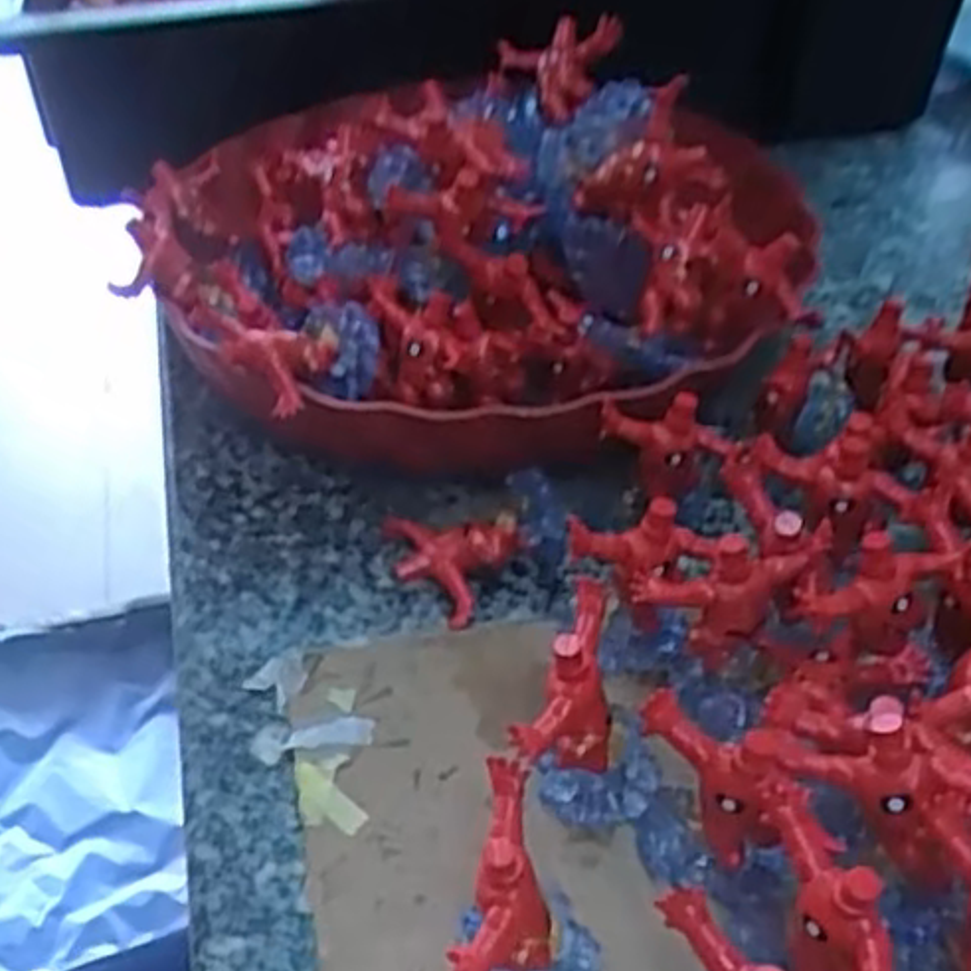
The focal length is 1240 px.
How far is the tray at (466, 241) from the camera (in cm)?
43.9
